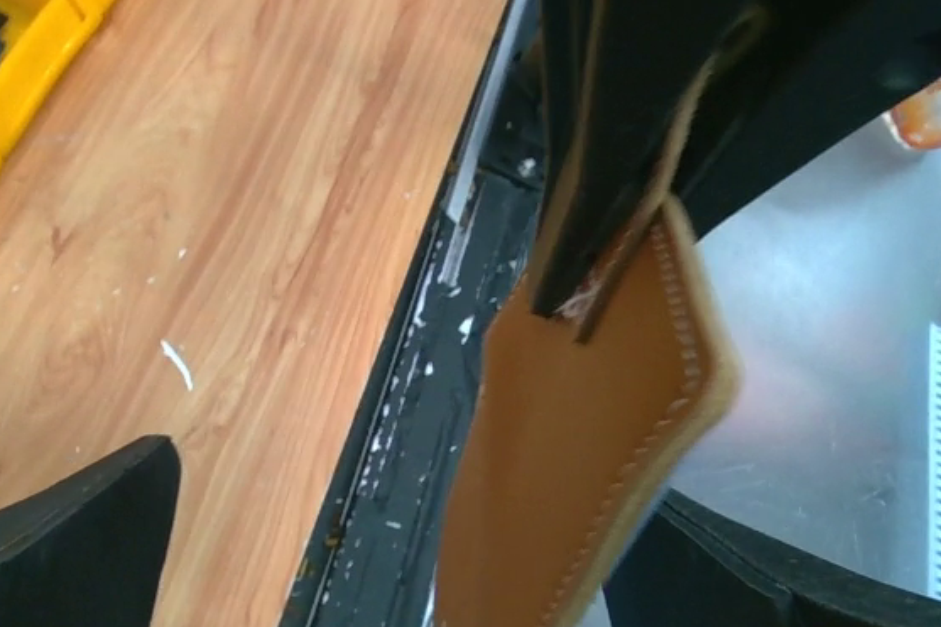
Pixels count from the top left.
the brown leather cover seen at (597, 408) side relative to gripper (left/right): Right
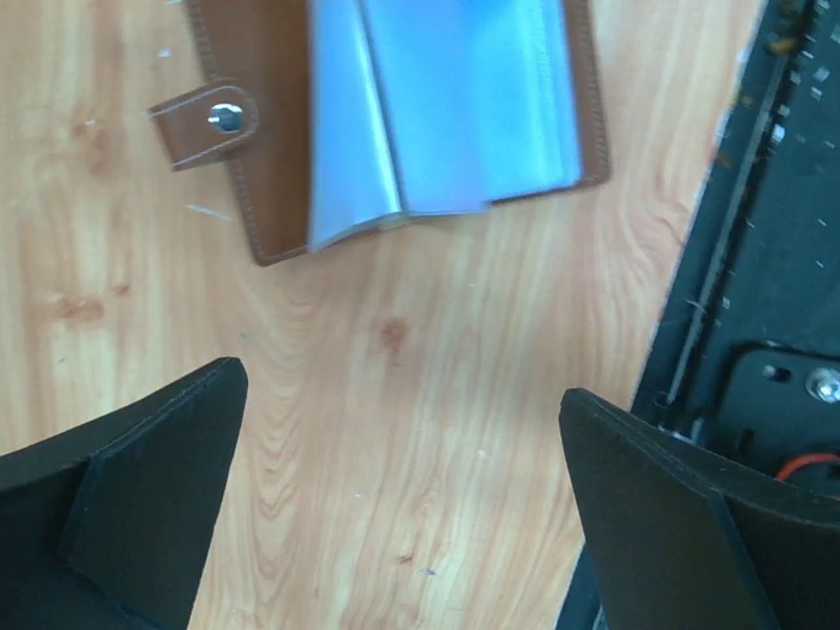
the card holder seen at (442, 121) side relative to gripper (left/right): Right
